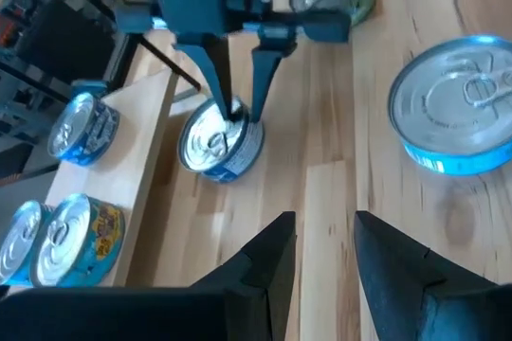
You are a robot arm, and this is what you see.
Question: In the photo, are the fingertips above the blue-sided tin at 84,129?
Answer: No

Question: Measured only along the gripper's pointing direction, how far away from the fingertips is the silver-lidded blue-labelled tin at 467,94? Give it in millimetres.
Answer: 94 millimetres

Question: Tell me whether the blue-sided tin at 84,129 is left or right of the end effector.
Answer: Left

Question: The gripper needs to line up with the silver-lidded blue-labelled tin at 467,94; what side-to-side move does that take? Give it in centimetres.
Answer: Right by 9.1 centimetres

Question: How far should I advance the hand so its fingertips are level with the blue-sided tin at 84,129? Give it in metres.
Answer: 0.241 metres

